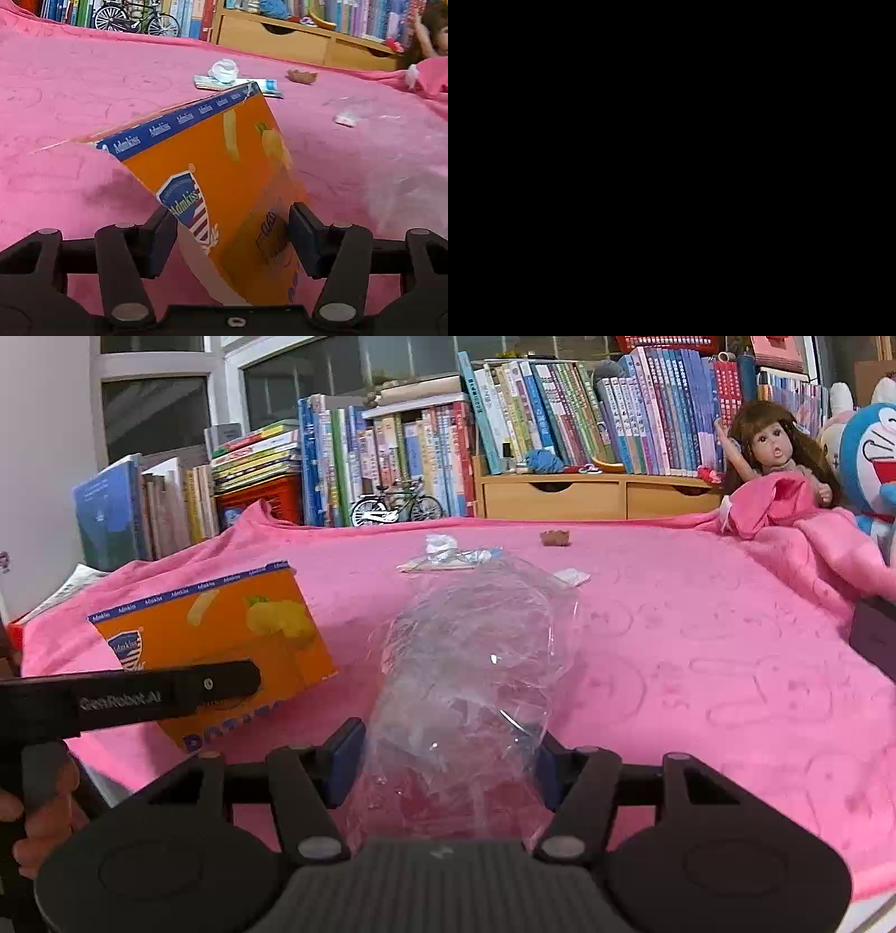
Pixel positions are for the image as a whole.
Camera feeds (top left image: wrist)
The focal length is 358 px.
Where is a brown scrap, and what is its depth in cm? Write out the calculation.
Position in the image: (302, 76)
Edges: (287, 74), (316, 79)
Span in the image = √((316 - 287)² + (79 - 74)²) = 29 px
Physical span ≈ 5.0 cm
Distance from the camera = focal length · physical span / span in the image = 358 · 5.0 / 29 = 61.7 cm
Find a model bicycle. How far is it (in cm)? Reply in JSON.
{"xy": [136, 17], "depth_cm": 68.9}
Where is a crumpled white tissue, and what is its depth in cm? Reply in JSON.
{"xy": [224, 70], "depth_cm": 47.9}
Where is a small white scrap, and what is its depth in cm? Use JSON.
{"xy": [344, 120], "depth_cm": 43.4}
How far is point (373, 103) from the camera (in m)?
0.558
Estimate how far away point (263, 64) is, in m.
0.666
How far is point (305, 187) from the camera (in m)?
0.280
